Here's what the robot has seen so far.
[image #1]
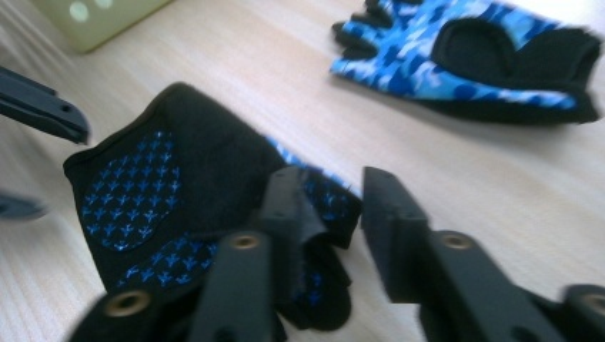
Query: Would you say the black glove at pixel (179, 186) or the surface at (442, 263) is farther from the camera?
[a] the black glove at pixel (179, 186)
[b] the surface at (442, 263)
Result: [a] the black glove at pixel (179, 186)
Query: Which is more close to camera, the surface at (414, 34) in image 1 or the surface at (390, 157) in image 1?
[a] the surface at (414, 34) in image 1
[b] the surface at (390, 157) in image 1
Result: [b] the surface at (390, 157) in image 1
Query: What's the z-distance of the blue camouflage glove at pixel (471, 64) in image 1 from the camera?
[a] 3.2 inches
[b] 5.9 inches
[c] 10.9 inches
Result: [b] 5.9 inches
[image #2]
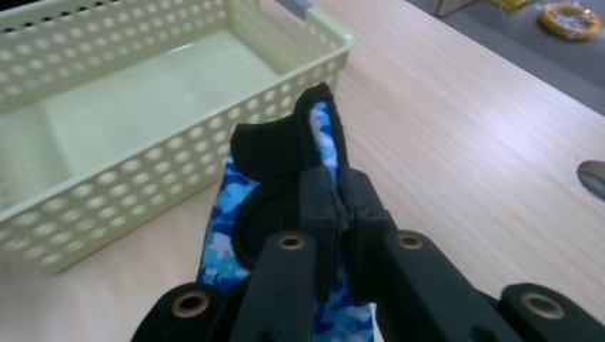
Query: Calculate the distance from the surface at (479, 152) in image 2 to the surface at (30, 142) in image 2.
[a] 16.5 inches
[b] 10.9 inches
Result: [a] 16.5 inches
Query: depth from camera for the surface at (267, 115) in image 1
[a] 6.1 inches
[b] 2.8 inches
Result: [a] 6.1 inches
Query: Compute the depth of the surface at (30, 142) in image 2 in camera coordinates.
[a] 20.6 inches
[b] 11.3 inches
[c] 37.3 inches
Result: [b] 11.3 inches
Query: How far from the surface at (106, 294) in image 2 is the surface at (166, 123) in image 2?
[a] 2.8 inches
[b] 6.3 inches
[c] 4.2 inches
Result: [b] 6.3 inches
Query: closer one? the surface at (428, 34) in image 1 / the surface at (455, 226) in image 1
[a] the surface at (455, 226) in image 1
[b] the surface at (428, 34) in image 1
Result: [a] the surface at (455, 226) in image 1
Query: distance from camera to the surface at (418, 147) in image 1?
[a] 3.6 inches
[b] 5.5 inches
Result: [b] 5.5 inches
